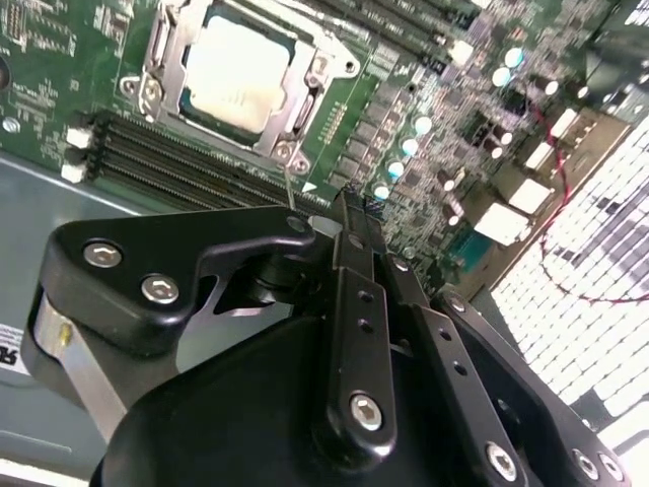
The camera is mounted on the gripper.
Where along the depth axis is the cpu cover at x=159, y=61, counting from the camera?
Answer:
Approximately 18.7 centimetres.
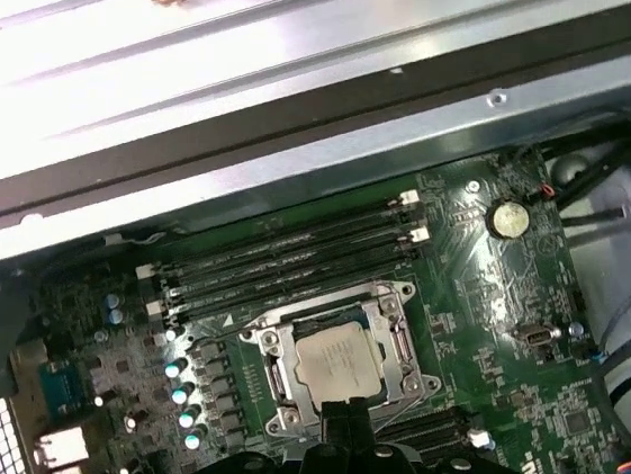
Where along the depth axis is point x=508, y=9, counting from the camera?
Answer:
Approximately 28.2 centimetres.
